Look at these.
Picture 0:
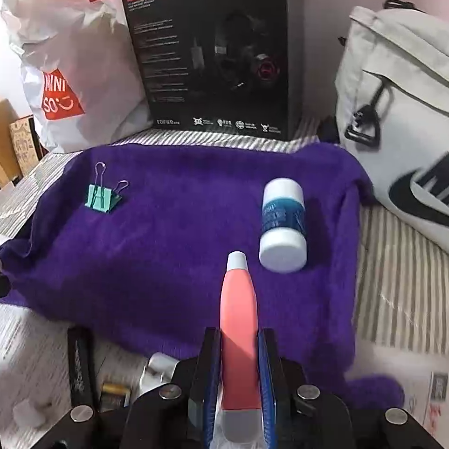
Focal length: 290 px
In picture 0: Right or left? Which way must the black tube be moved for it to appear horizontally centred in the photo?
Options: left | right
right
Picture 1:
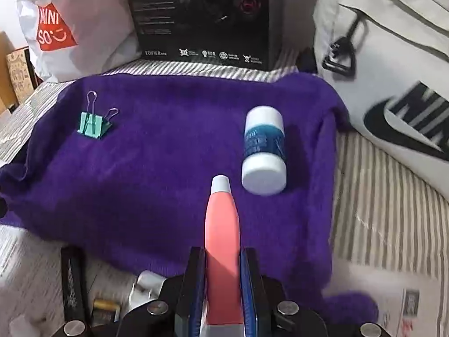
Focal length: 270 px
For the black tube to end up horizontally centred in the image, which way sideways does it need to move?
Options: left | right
right
